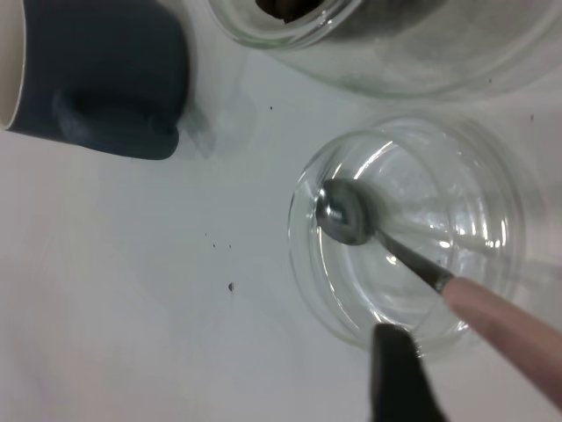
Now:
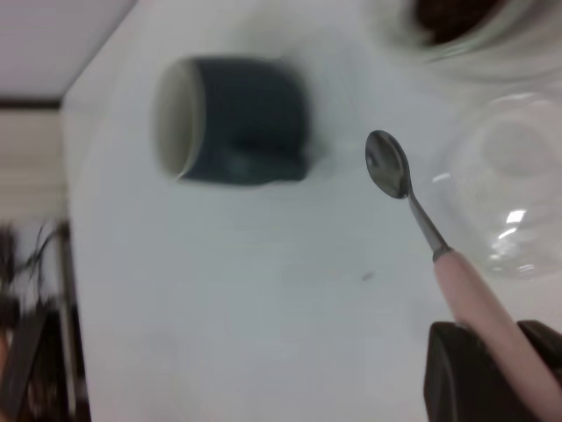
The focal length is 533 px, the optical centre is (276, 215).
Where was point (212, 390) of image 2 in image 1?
[70, 363]
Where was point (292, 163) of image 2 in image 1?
[155, 136]
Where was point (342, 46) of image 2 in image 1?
out of view
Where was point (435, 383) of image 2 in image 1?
on the gripper
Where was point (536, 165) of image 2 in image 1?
[424, 207]
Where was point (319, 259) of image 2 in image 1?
[184, 252]
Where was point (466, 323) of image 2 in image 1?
on the gripper
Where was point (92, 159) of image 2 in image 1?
out of view
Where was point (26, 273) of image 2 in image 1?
out of view
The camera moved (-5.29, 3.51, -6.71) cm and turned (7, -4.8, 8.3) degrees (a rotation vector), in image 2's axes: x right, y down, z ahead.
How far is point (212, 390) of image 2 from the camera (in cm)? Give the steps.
In image 1: (70, 363)
Lens distortion: small
Without the rotation = (70, 363) rotated by (-7, 4.8, -8.3) degrees = (140, 457)
Shift in x = 140 - 212 = -72 px
Pixels from centre = 140 - 276 = -136 px
Depth = (focal length · move right - pixels from centre · move ahead) / shift = (533 · (-5.29) - (-136) · (-6.71)) / (-72) = (-2819.57 - 912.56) / (-72) = -3732.13 / (-72) = 51.8 cm
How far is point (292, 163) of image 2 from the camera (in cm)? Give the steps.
In image 1: (155, 136)
Lens distortion: small
Without the rotation = (155, 136) rotated by (-7, 4.8, -8.3) degrees = (197, 217)
Shift in x = 197 - 292 = -95 px
Pixels from centre = 197 - 276 = -79 px
Depth = (focal length · move right - pixels from centre · move ahead) / shift = (533 · (-5.29) - (-79) · (-6.71)) / (-95) = (-2819.57 - 530.09) / (-95) = -3349.66 / (-95) = 35.3 cm
